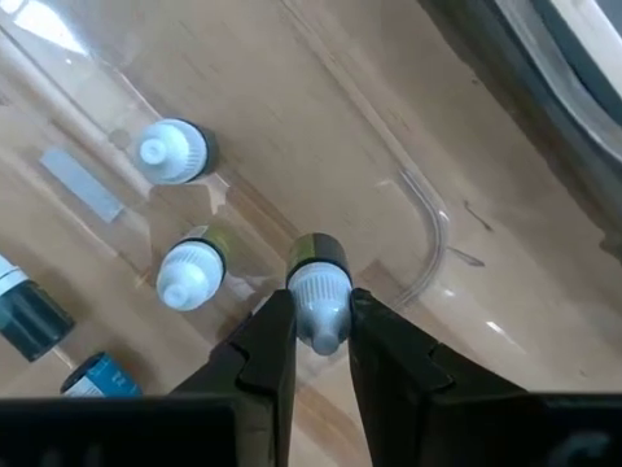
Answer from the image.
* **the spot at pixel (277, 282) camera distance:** 15.6 cm
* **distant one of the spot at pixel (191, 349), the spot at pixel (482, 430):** the spot at pixel (191, 349)
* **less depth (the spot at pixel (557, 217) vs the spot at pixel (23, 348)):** the spot at pixel (23, 348)
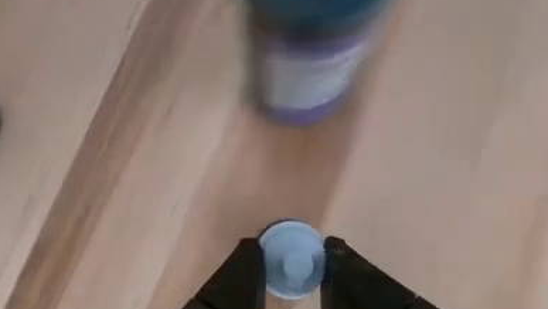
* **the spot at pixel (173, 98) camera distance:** 16.3 cm
